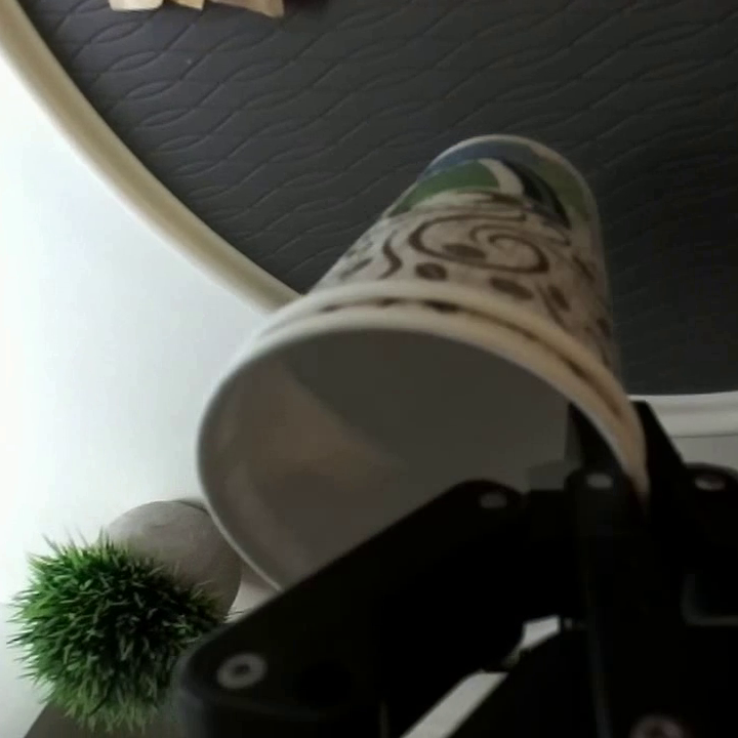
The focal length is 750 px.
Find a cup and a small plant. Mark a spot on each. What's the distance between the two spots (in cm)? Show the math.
Cup: pixel (349, 432), depth ~ 18.8 cm
Small plant: pixel (108, 618), depth ~ 40.6 cm
Offset in the image plane ~ 20.3 cm
Depth offset = 40.6 - 18.8 = 21.8 cm
Distance = sqrt(offset in the image plane**2 + depth offset**2) = sqrt(20.3**2 + 21.8**2) = 29.8 cm
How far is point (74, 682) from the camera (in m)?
0.406
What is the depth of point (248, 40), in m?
0.256
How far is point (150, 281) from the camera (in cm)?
34.8
